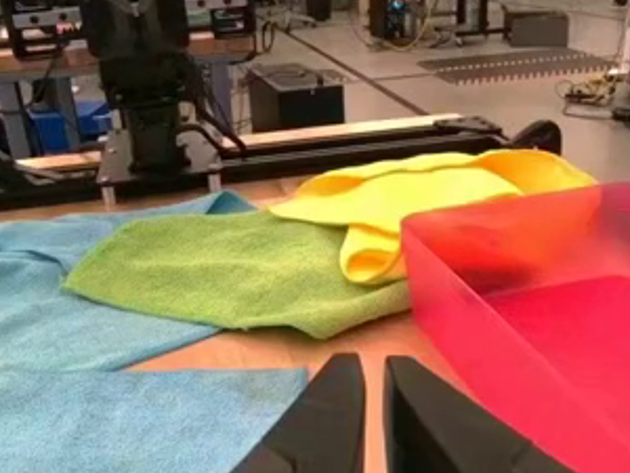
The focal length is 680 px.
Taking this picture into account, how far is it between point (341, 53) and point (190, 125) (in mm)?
4589

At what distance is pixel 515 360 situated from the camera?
1.067ft

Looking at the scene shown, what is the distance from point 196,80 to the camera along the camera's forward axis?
0.685 meters

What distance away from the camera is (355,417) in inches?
3.17

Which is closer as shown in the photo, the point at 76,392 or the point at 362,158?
the point at 76,392

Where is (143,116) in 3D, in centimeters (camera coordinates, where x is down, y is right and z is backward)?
(-11.8, -17.0, -68.6)

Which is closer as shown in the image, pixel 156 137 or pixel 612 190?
pixel 612 190

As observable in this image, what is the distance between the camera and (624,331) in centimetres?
41.4

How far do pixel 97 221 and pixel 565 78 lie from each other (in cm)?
417.2

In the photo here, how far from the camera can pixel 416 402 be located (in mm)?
88

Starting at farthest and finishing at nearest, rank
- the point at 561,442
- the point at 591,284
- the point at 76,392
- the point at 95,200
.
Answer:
the point at 95,200, the point at 591,284, the point at 76,392, the point at 561,442

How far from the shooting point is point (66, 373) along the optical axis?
1.317ft

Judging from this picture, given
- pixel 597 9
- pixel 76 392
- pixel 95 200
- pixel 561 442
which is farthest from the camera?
pixel 597 9

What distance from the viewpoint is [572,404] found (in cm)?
27.9

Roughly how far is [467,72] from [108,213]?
4127 millimetres

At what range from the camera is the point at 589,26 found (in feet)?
16.991

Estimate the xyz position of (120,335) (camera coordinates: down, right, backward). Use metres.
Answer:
(0.065, -0.127, -0.444)

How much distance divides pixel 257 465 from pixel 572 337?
1.252 feet

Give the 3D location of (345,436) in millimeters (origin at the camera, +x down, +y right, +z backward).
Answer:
(22, 3, -75)

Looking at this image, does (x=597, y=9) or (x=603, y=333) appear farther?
(x=597, y=9)

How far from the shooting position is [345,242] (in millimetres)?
502

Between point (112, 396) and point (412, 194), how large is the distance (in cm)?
27.8

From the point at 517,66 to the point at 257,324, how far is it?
14.918 feet
